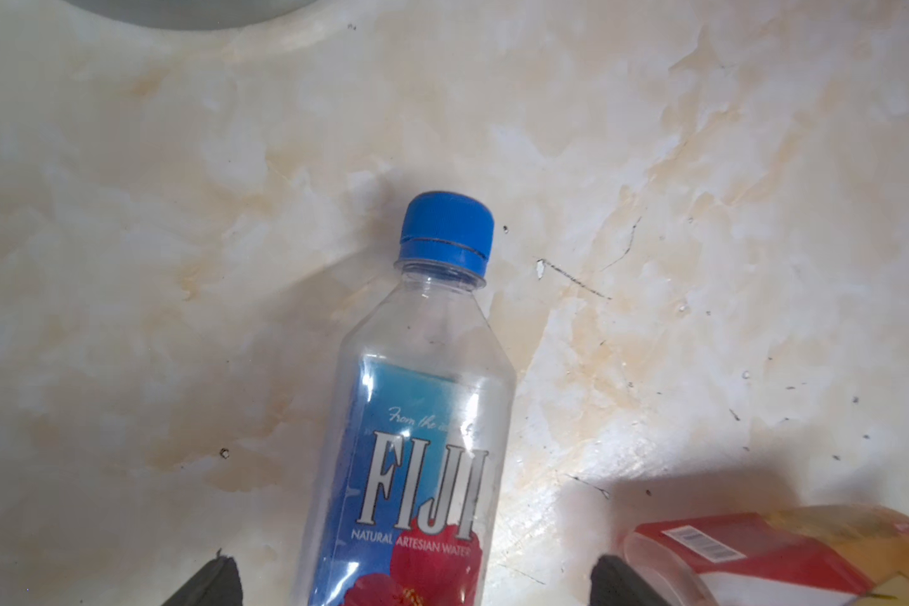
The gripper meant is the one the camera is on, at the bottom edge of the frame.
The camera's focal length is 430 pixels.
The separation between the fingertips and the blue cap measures 95 mm.
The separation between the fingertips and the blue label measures 27 mm.
